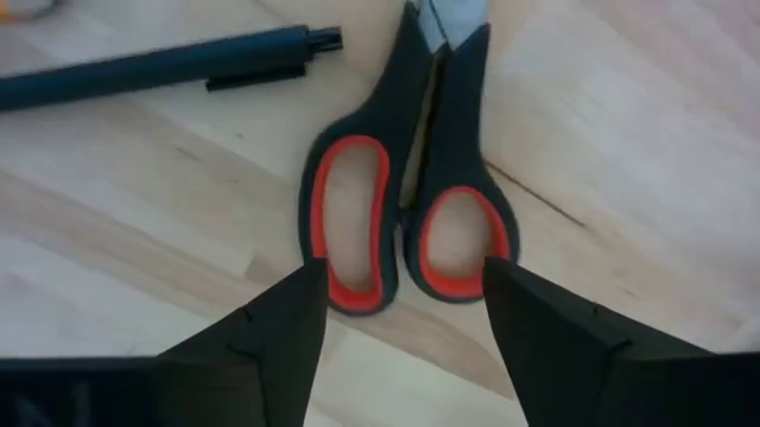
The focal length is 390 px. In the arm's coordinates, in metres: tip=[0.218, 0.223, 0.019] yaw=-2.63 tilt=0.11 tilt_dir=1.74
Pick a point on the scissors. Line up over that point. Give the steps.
Scissors: pixel (447, 142)
Going straight down, the gripper lands at: (414, 247)
Gap right in the image ≈ 0.008 m
Gap up in the image ≈ 0.033 m
Image right, in the arm's axes = (cos(yaw), sin(yaw)) = (cos(-2.63), sin(-2.63)) = (-0.872, -0.490)
Image up, in the arm's axes = (-sin(yaw), cos(yaw)) = (0.490, -0.872)
Move = gap right × image right + gap up × image up = 0.008 × (-0.872, -0.490) + 0.033 × (0.490, -0.872) = (0.009, -0.033) m
Target = tip + move = (0.218, 0.223) + (0.009, -0.033) = (0.227, 0.190) m
Distance to move = √(0.009² + (-0.033)²) = 0.034 m
Lined up already (within 0.02 m)? 0.034 ≥ 0.02, so no
